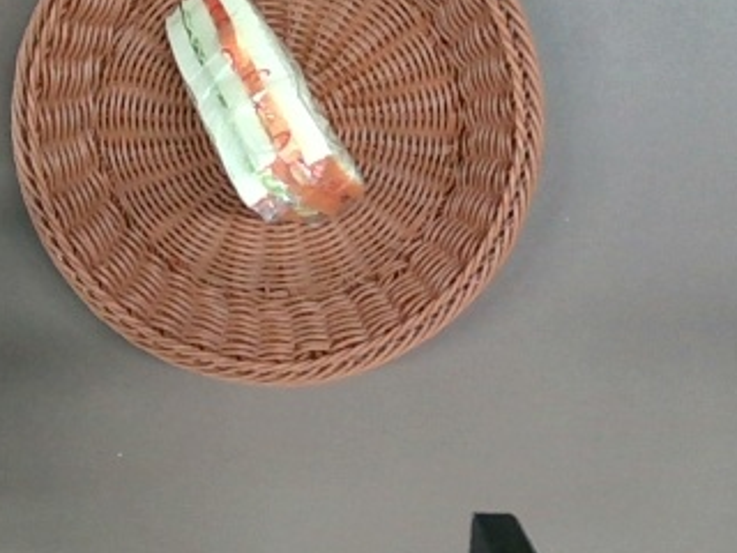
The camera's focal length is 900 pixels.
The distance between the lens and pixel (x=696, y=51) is 54.3 centimetres.
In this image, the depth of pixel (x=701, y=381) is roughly 59.8 centimetres.
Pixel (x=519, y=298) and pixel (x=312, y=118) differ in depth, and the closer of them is pixel (x=312, y=118).
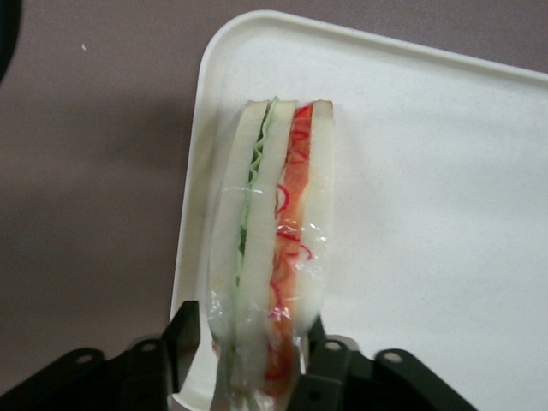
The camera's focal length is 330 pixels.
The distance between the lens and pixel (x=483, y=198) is 19.8 centimetres.
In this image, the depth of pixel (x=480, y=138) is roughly 18.7 centimetres.
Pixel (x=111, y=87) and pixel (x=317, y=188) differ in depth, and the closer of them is pixel (x=317, y=188).
